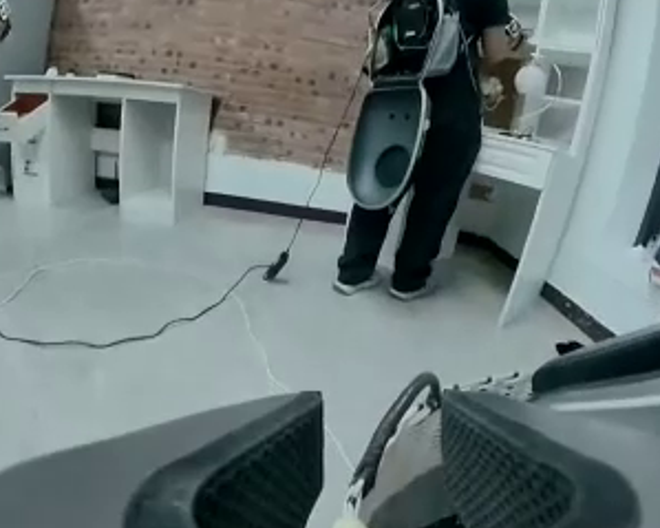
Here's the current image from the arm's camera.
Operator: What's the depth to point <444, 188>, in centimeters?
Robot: 115.9 cm
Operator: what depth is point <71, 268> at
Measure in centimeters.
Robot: 119.6 cm
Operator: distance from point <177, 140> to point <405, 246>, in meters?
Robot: 1.252 m
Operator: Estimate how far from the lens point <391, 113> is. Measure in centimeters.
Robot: 103.1 cm
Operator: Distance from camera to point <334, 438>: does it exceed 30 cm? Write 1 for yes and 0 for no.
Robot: 1
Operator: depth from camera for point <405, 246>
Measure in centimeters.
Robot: 131.7 cm
